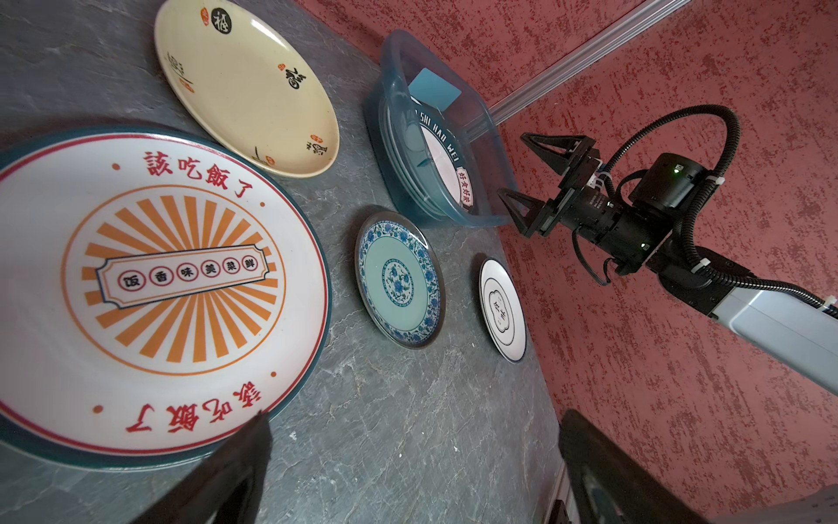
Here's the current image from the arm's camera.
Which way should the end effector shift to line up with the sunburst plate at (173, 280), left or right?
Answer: left
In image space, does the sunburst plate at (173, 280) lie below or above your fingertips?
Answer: above
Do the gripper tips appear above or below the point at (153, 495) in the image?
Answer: above
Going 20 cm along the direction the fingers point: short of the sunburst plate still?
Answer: nope
